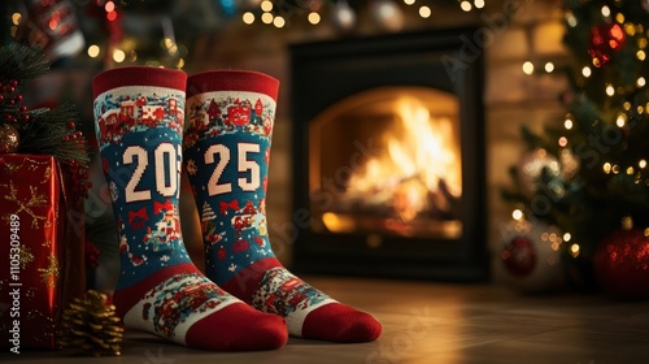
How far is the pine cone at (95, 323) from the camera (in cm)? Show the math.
Endpoints: (91, 289), (91, 356)
Actual size ≈ 8.6 cm
Size in pixels = 356 - 289 = 67 px
Focal length ≈ 930 px
Depth = focal length × actual size / size in pixels = 930 × 8.6 / 67 = 119.4 cm
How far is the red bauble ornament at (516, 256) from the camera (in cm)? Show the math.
Endpoints: (518, 235), (518, 277)
Actual size ≈ 10.2 cm
Size in pixels = 277 - 235 = 42 px
Depth = focal length × actual size / size in pixels = 930 × 10.2 / 42 = 225.9 cm
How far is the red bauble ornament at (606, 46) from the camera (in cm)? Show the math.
Endpoints: (601, 23), (601, 66)
Actual size ≈ 10.4 cm
Size in pixels = 66 - 23 = 43 px
Depth = focal length × actual size / size in pixels = 930 × 10.4 / 43 = 224.9 cm
